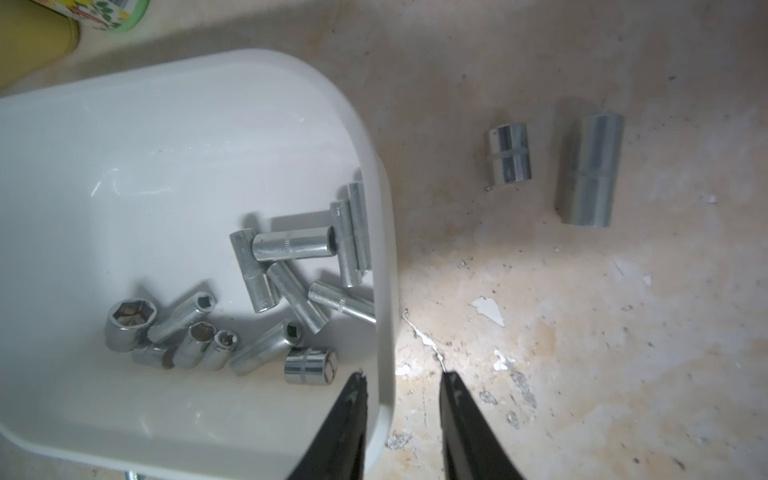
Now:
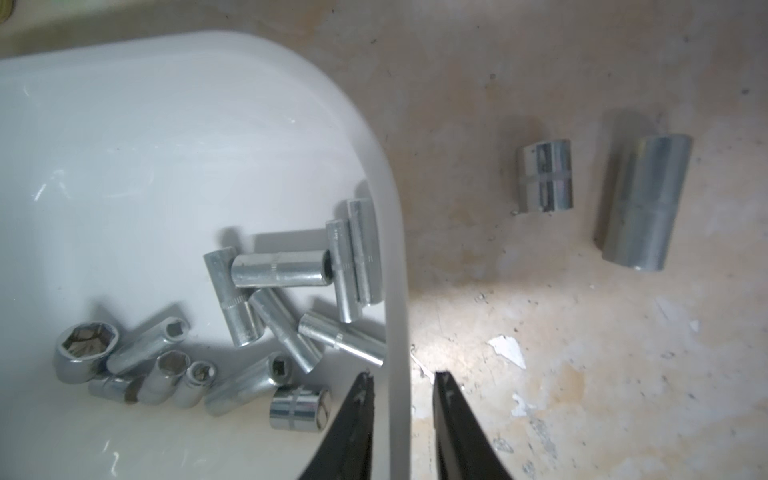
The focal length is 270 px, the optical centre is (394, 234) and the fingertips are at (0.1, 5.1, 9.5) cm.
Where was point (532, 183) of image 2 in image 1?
[497, 160]
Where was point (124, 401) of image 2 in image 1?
[162, 367]
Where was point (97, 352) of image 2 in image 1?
[140, 324]
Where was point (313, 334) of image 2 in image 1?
[320, 299]
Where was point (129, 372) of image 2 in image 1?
[166, 341]
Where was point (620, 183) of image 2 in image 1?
[571, 157]
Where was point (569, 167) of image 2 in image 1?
[526, 144]
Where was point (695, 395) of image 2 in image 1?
[653, 344]
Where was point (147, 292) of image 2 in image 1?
[180, 272]
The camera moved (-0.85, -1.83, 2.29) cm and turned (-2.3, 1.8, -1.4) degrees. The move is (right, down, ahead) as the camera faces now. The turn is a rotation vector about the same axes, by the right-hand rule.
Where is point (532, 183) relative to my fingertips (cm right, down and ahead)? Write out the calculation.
Match in image 1: (497, 160)
Lens distortion: small
Corrected for the turn = (497, 160) rotated by (2.3, -1.8, 1.4) degrees = (490, 152)
Disparity in x = 490 - 532 = -42 px
Pixels from centre = 490 - 394 = 96 px
Depth = (focal length * move right - pixels from centre * move ahead) / disparity = (270 * (-0.85) - 96 * 2.29) / (-42) = (-229.5 - 219.84) / (-42) = -449.34 / (-42) = 10.7 cm
Right of the camera = (x - centre x) * depth / focal length = (532 - 394) * 10.7 / 270 = 5.5 cm
Down from the camera = (y - centre y) * depth / focal length = (183 - 234) * 10.7 / 270 = -2.0 cm
From the fingertips = (right, down, depth) - fingertips = (5.5, -2.0, 10.7) - (0.1, 5.1, 9.5) = (5.4, -7.1, 1.2) cm
Between the fingers? no
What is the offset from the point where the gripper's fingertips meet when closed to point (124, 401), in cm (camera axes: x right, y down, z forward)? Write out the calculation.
Match in image 1: (162, 367)
Lens distortion: small
Corrected for the turn = (162, 367) rotated by (2.3, -1.8, 1.4) degrees = (148, 351)
Disparity in y = 351 - 401 = -50 px
Pixels from centre = 351 - 234 = 117 px
Depth = (focal length * move down - pixels from centre * move ahead) / disparity = (270 * (-1.83) - 117 * 2.29) / (-50) = (-494.1 - 267.93) / (-50) = -762.03 / (-50) = 15.2 cm
Right of the camera ~ -15.3 cm
Down from the camera ~ 8.8 cm
From the fingertips = (right, down, depth) - fingertips = (-15.3, 8.8, 15.2) - (0.1, 5.1, 9.5) = (-15.4, 3.7, 5.7) cm
Between the fingers? no
